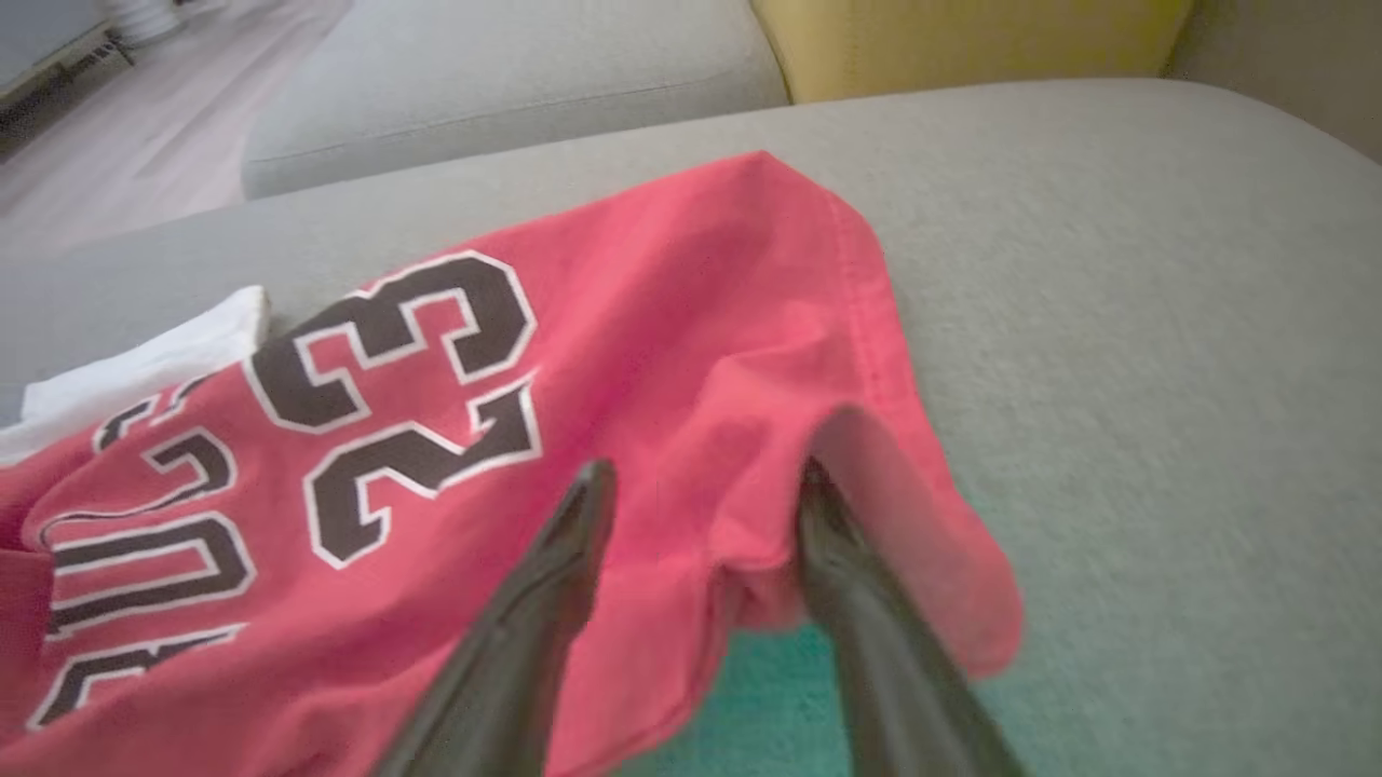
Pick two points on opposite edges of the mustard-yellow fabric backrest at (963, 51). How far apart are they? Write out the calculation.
Physical span ≈ 33.6 cm
Endpoints: (775, 51), (1169, 51)
Span in the image = 1169 - 775 = 394 px
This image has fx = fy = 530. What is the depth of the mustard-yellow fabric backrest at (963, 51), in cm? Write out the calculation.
Depth = focal length * physical span / span in the image = 530 * 33.6 / 394 = 45.2 cm
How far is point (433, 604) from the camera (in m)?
0.130
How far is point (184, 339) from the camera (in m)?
0.238
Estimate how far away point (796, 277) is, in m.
0.191
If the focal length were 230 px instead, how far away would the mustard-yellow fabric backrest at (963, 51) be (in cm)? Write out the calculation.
Depth = focal length * physical span / span in the image = 230 * 33.6 / 394 = 19.6 cm
